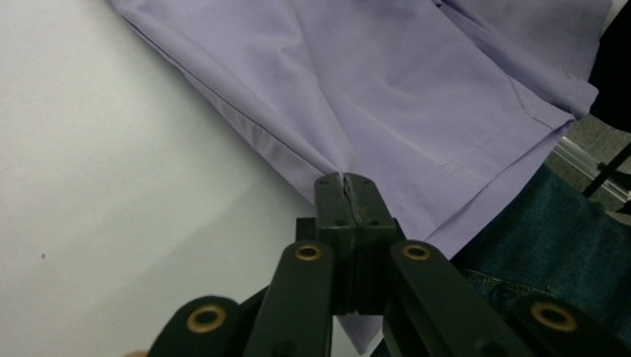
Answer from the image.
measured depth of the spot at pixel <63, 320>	12 centimeters
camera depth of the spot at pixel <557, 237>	25 centimeters
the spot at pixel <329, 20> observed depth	20 centimeters
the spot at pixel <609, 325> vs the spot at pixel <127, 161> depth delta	6 centimeters
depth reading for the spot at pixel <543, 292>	21 centimeters
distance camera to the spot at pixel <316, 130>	14 centimeters
